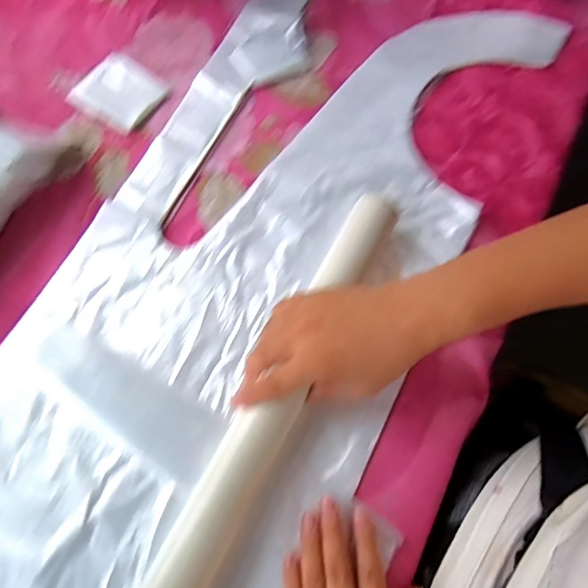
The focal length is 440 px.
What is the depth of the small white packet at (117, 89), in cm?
46.1
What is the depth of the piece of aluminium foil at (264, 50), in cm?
47.3
